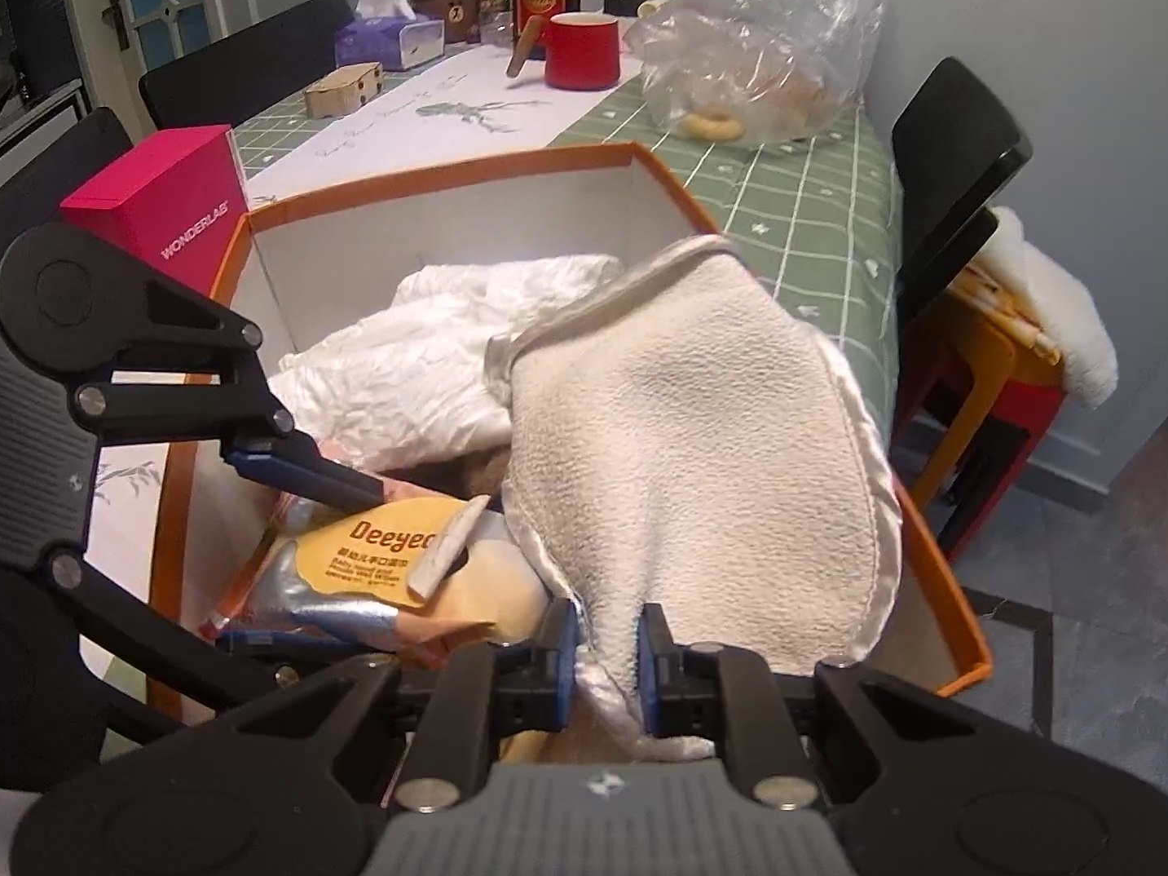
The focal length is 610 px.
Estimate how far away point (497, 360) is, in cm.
20.9
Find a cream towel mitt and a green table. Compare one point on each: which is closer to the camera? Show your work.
Cream towel mitt: pixel (699, 431), depth: about 15.6 cm
Green table: pixel (805, 194), depth: about 49.0 cm
Comparison: 15.6 < 49.0
Closer: cream towel mitt
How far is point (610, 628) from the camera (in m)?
0.135
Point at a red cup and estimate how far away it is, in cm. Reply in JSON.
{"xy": [582, 50], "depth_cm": 59.5}
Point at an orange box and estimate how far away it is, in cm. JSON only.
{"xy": [454, 172], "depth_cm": 27.8}
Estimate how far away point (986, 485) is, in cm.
86.9
